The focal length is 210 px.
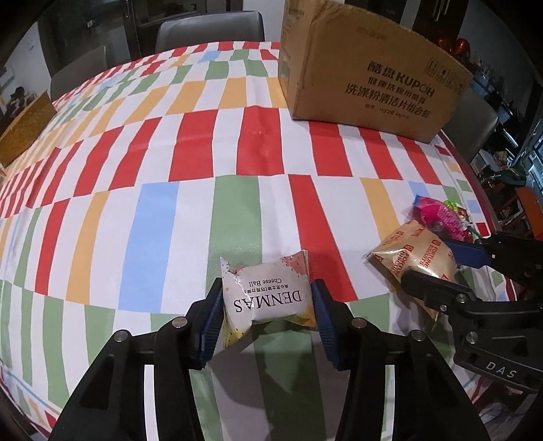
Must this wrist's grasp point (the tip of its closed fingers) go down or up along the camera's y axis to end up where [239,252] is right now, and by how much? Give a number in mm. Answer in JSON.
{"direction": "up", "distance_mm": 20}

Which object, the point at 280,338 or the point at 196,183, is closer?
the point at 280,338

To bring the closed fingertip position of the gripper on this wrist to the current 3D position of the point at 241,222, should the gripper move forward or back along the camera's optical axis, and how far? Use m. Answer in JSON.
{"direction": "forward", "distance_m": 0.022}

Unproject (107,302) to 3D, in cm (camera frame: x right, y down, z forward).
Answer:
(-12.2, 5.4, 11.5)

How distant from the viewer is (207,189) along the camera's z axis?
6.45 inches

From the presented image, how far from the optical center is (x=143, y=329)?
0.112 meters

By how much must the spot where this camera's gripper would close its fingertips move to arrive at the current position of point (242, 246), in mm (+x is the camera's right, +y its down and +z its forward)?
(-18, -24, 14)

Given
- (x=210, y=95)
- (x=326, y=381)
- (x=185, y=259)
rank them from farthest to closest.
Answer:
(x=210, y=95)
(x=185, y=259)
(x=326, y=381)

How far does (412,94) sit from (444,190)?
12.6 cm

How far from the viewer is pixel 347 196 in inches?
6.74

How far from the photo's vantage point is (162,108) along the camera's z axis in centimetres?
22.2

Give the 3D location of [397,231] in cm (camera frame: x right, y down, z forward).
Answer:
(10.4, 0.0, 14.5)

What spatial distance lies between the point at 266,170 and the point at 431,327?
0.658ft

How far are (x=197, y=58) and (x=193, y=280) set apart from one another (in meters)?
0.481

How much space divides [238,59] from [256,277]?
44.2 centimetres

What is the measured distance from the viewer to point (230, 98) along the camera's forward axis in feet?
0.766

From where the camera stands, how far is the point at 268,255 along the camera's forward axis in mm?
143

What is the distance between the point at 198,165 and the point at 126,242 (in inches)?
3.65

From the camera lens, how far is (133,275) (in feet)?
0.418

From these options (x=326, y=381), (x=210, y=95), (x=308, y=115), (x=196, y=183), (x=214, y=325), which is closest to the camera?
(x=214, y=325)

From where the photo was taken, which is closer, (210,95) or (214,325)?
(214,325)

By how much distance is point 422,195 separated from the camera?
0.183m

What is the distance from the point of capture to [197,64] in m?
0.306

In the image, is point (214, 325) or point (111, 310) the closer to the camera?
point (214, 325)

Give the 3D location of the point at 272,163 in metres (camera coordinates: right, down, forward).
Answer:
(0.003, -0.060, 0.181)

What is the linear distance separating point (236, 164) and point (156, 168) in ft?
0.254

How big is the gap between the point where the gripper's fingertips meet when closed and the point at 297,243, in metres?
0.038
